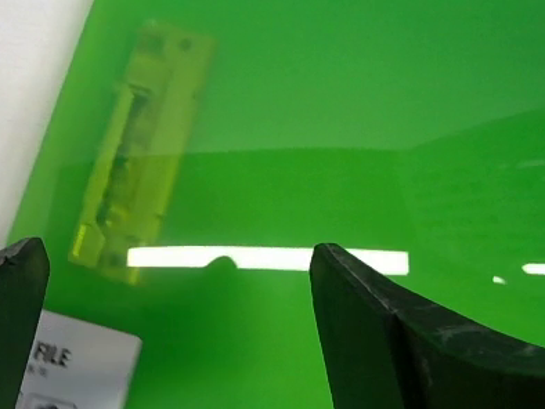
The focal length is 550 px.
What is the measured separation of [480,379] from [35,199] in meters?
0.162

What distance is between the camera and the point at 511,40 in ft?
0.799

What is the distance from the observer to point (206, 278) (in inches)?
7.71

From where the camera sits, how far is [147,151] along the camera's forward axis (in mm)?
198

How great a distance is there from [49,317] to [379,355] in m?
0.122

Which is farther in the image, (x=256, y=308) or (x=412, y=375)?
(x=256, y=308)

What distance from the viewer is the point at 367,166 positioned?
21.8 centimetres

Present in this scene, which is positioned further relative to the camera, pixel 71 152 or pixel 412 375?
pixel 71 152

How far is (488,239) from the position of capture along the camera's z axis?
0.741ft

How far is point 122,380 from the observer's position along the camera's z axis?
0.180m

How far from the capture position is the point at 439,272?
0.717ft

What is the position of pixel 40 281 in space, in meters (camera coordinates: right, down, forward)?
(-0.065, 0.022, 0.145)

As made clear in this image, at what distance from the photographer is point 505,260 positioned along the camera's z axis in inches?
8.91

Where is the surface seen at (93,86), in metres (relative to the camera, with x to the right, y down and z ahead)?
(-0.067, -0.045, 0.197)

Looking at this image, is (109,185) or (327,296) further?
(109,185)

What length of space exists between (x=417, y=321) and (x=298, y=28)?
6.17 inches

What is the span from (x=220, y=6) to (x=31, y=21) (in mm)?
74

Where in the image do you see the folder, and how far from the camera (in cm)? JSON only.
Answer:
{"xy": [358, 64], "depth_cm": 22.5}
